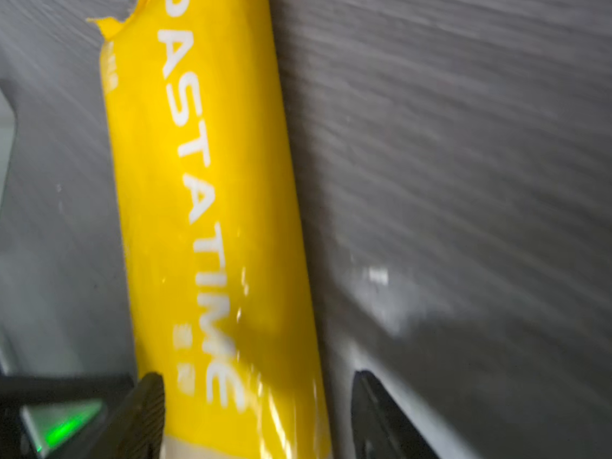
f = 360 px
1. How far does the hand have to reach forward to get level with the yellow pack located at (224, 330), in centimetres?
1.9 centimetres.
